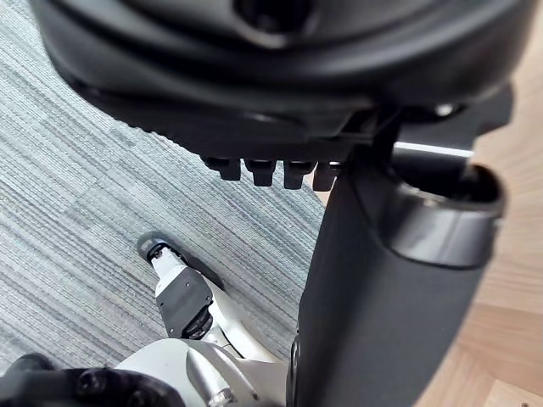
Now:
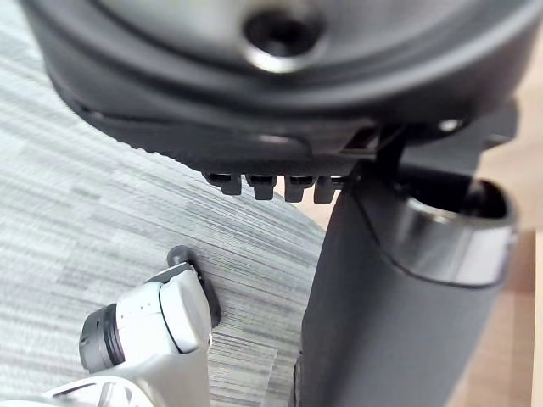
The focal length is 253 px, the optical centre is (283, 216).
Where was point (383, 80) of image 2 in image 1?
moved
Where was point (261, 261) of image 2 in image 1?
[272, 263]
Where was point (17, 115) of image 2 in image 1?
hidden
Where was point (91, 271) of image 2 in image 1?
[98, 213]
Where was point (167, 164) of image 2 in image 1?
hidden
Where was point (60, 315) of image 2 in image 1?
[56, 245]
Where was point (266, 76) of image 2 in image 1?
moved
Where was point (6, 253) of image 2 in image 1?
[30, 171]
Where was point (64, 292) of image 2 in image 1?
[66, 225]
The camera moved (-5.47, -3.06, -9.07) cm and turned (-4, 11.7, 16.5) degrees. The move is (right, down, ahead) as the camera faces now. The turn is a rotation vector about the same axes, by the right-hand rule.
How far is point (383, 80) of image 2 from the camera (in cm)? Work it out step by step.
Match in image 1: it moved, so can't triangulate
Estimated depth ≈ 4.0 cm
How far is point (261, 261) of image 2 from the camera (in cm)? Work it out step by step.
Match in image 1: (272, 263)
Lens distortion: small
Without the rotation = (272, 263) rotated by (4, -11.7, -16.5) degrees = (232, 255)
Shift in x = 232 - 261 = -29 px
Pixels from centre = 232 - 283 = -51 px
Depth = (focal length × move right - pixels from centre × move ahead) / shift = (253 × (-5.47) - (-51) × (-9.07)) / (-29) = (-1383.91 - 462.57) / (-29) = -1846.48 / (-29) = 63.7 cm
